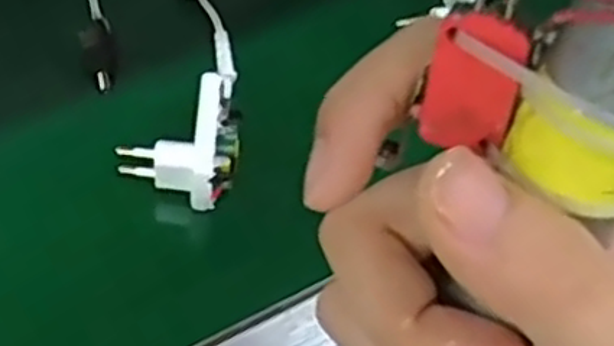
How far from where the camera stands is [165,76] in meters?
0.512

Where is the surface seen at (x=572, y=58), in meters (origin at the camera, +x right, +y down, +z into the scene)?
(0.044, -0.020, 0.156)

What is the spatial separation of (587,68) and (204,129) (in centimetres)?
26.2

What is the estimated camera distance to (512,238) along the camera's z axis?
16.5cm

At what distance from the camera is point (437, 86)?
0.575ft

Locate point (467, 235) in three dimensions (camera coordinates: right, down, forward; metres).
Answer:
(0.027, 0.011, 0.162)

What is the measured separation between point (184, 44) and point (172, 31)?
0.034 ft

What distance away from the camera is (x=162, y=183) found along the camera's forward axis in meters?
0.405

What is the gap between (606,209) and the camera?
17.0 cm

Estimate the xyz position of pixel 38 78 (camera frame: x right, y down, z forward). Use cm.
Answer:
(-16.8, -5.8, 51.5)

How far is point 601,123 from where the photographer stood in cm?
15.8

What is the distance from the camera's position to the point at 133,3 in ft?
1.645

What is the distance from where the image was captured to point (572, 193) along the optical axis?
16.9 centimetres

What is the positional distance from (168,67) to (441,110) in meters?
0.354

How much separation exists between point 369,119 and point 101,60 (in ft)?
0.972

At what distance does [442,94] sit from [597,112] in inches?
1.16

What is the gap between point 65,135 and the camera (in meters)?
0.520
